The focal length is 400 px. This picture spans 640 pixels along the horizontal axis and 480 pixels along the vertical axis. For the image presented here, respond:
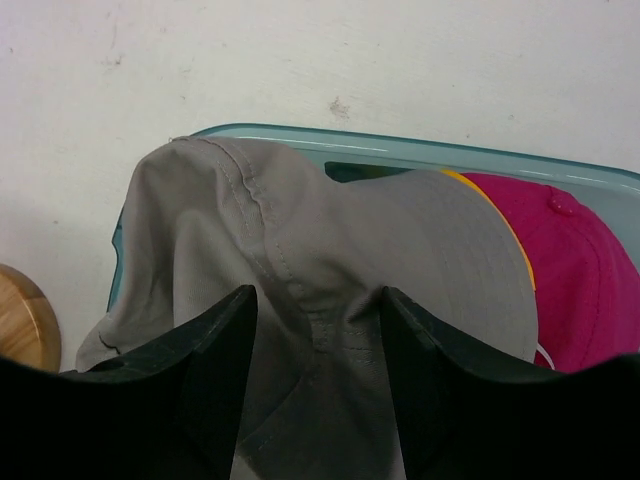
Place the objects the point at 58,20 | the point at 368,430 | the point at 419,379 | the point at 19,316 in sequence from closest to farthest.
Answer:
the point at 419,379, the point at 368,430, the point at 19,316, the point at 58,20

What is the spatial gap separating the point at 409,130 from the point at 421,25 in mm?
92

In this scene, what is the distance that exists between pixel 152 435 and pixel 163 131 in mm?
311

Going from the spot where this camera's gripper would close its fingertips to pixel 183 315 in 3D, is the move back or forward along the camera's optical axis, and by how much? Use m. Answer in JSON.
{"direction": "forward", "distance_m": 0.019}

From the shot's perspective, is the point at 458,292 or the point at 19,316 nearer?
the point at 458,292

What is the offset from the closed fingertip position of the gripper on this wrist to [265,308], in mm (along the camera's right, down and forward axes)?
(-17, 8, 3)

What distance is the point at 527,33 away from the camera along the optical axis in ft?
1.06

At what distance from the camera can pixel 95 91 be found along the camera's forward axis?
0.33m

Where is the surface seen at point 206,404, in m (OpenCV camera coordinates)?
(-0.024, 0.035, 0.083)

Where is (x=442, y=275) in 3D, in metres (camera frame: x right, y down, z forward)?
(0.050, 0.015, 0.159)

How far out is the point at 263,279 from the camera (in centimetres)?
15.0

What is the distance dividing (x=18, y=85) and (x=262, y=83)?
0.694ft

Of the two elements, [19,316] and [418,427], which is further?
[19,316]

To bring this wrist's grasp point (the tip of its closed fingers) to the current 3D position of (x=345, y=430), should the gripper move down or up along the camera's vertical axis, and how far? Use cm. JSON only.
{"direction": "down", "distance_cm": 5.2}

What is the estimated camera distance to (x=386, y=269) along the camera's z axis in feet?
0.49

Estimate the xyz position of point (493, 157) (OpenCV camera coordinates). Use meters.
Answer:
(0.104, -0.048, 0.233)

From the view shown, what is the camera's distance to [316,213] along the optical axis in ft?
0.49

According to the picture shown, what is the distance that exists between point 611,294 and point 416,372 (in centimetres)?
15.6

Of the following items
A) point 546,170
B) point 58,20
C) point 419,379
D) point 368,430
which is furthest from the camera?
point 58,20

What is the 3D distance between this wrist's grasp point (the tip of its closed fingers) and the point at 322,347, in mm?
23

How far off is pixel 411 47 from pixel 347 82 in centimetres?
6.1

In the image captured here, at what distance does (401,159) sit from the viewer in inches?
9.55

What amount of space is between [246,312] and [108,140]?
27.5 centimetres

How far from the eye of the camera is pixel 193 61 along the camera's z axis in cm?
33.2

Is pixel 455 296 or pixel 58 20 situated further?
pixel 58 20

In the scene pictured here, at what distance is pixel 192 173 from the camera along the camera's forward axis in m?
0.17

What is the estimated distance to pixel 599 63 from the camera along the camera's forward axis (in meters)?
0.32
